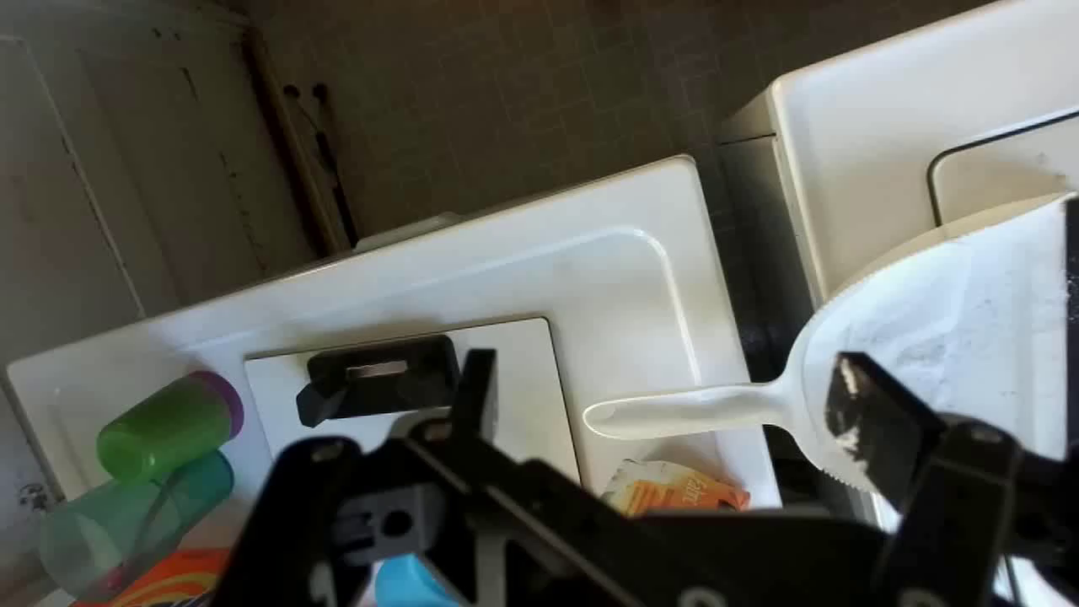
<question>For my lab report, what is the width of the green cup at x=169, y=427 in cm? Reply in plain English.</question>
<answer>Probably around 7.0 cm.</answer>
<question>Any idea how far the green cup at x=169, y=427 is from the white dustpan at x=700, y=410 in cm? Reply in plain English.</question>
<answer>roughly 45.5 cm</answer>
